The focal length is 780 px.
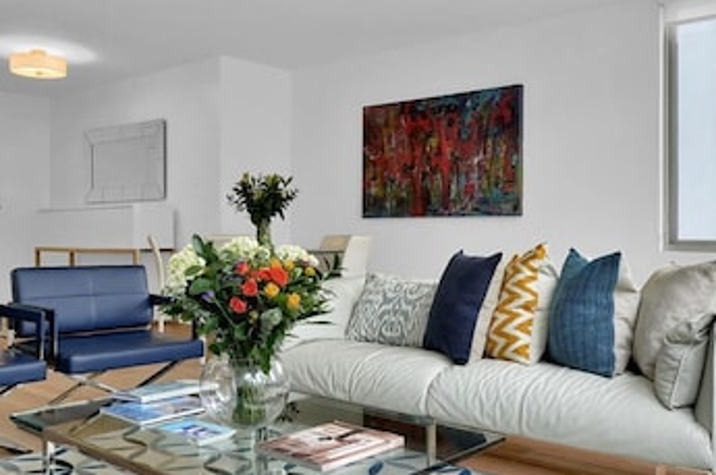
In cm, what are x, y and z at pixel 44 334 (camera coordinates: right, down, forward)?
(-133, 41, 342)

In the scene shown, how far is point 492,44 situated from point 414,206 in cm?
157

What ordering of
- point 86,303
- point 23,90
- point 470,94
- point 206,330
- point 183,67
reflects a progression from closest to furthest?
point 206,330 < point 86,303 < point 470,94 < point 183,67 < point 23,90

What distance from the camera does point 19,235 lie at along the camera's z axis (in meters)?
9.57

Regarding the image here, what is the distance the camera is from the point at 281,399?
2295mm

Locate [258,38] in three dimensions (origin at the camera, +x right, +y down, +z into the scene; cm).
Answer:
(-85, -172, 674)

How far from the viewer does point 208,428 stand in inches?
88.0

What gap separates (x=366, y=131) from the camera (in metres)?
7.29

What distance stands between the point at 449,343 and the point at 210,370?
45.7 inches

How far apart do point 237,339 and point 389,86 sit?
525 centimetres

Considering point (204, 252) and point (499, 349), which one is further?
point (499, 349)

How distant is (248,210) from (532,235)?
2.58m

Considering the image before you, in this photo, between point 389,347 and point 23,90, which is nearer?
point 389,347

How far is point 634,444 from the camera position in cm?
253

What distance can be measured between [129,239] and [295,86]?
2.27m

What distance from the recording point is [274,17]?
6.11m

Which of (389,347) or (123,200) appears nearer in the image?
(389,347)

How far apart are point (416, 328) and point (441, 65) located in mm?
3763

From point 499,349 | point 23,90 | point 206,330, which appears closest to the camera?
point 206,330

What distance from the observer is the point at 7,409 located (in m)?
4.01

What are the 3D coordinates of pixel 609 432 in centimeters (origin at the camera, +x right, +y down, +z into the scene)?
(83, 64, 258)

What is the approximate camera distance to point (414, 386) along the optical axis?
3.05 meters

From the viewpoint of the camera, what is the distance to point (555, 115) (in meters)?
5.93
